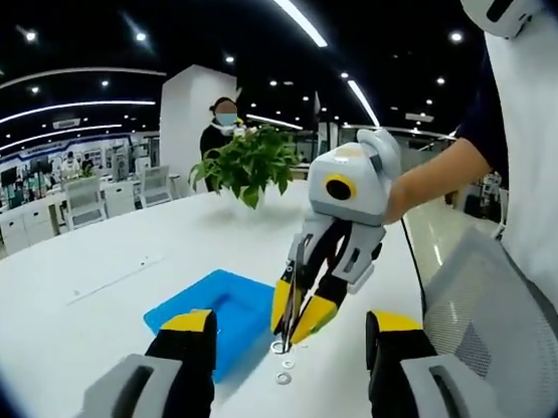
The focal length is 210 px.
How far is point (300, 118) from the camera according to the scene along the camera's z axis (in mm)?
5366

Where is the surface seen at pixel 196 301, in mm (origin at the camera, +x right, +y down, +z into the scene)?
(-133, 146, 296)

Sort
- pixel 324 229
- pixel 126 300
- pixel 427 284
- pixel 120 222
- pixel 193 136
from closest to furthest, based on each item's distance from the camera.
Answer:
pixel 324 229
pixel 126 300
pixel 427 284
pixel 120 222
pixel 193 136

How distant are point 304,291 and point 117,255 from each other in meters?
0.558

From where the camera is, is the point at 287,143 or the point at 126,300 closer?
the point at 126,300

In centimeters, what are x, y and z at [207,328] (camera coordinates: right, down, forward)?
(-3.6, 5.8, 8.8)

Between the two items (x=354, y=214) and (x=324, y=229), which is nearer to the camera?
(x=354, y=214)

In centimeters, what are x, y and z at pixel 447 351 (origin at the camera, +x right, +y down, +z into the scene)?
(23.7, 20.0, 17.5)

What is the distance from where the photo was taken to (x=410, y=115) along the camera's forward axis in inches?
176.10

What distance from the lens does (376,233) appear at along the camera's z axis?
0.594 feet

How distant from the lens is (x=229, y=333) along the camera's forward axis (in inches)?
10.33

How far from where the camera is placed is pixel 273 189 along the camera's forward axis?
1444 mm

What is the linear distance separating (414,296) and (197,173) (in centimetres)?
74.2

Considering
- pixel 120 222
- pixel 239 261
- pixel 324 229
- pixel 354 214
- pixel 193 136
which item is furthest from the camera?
pixel 193 136

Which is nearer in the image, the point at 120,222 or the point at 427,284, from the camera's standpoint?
the point at 427,284

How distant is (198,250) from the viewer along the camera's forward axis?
20.80 inches

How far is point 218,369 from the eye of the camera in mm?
184

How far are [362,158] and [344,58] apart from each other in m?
3.876

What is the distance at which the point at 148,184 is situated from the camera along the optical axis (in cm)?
245.5

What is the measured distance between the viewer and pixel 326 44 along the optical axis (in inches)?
82.05

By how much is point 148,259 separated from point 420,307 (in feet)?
2.019

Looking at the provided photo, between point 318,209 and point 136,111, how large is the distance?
6.139 m

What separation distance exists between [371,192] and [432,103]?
563.9 centimetres
